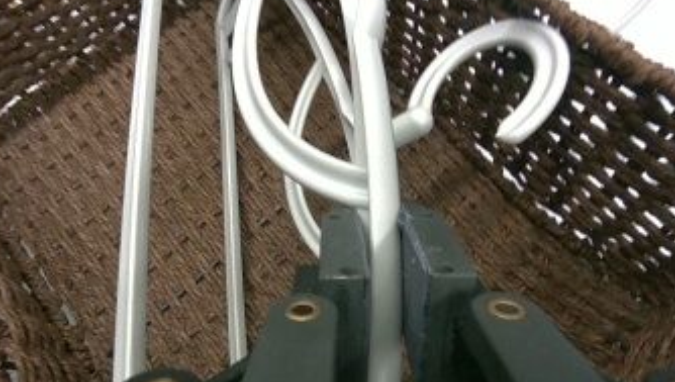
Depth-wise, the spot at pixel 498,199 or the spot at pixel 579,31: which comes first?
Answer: the spot at pixel 579,31
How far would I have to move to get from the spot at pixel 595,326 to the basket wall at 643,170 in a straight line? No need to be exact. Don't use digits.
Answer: nine centimetres
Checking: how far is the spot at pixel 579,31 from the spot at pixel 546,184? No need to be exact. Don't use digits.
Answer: nine centimetres
